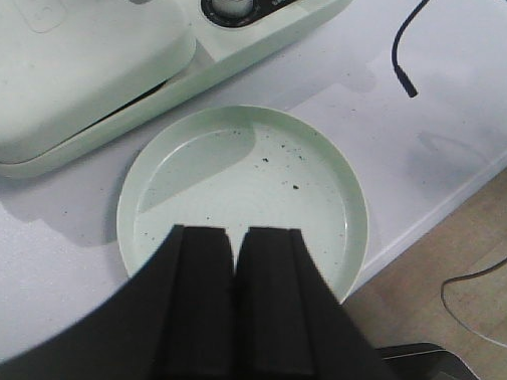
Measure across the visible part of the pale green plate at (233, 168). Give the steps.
Actual size ≈ 18.3 cm
Edge pixels: (125, 182), (366, 211)
Apparent size = sqrt((366 - 125)^2 + (211 - 182)^2) = 243 px
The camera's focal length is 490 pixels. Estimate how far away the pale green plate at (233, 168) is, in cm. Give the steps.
Distance from the camera = focal length * actual size / apparent size = 490 * 18.3 / 243 = 36.9 cm
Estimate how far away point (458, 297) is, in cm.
114.4
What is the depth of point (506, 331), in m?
1.12
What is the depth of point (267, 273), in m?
0.10
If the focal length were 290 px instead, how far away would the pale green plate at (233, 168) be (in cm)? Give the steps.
Distance from the camera = focal length * actual size / apparent size = 290 * 18.3 / 243 = 21.8 cm
